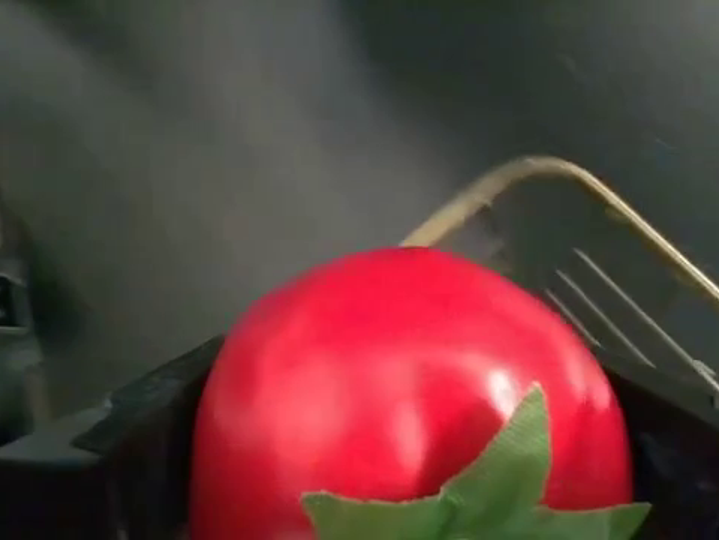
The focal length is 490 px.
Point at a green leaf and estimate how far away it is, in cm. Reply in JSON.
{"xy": [346, 518], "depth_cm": 5.8}
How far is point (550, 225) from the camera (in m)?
0.26
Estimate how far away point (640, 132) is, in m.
0.26
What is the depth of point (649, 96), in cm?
25.9
